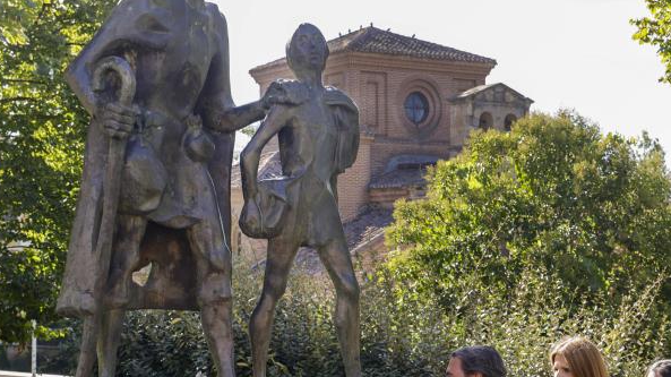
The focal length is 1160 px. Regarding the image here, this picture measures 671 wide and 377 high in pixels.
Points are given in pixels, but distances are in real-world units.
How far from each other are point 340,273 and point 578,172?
3115 cm

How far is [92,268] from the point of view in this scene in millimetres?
6275

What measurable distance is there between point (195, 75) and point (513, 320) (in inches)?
323

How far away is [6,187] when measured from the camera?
2263 cm

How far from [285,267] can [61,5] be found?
1891 centimetres

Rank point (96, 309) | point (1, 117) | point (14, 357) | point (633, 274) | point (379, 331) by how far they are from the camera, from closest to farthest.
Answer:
point (96, 309), point (379, 331), point (1, 117), point (633, 274), point (14, 357)

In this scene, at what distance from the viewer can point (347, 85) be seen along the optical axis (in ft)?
197

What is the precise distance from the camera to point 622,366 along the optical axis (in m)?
13.1

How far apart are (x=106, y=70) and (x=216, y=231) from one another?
1.11 metres

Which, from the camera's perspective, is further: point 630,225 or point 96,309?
point 630,225

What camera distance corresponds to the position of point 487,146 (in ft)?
126

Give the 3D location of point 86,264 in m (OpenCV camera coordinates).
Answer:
(-1.35, 0.41, 6.28)

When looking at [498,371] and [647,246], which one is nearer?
[498,371]

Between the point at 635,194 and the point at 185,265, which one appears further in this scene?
the point at 635,194

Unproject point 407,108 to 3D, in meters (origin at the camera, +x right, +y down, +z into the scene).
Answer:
(3.83, -4.23, 61.39)

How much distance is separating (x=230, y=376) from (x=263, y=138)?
141cm

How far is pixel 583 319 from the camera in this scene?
15.7 metres

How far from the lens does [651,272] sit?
35641 millimetres

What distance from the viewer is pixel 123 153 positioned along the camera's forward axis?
6356 mm

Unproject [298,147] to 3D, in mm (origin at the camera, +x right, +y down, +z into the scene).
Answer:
(-224, -244, 6994)

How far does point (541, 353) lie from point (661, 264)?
2426cm

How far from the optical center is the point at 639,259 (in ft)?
119

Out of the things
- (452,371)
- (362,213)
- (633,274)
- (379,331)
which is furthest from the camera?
(362,213)
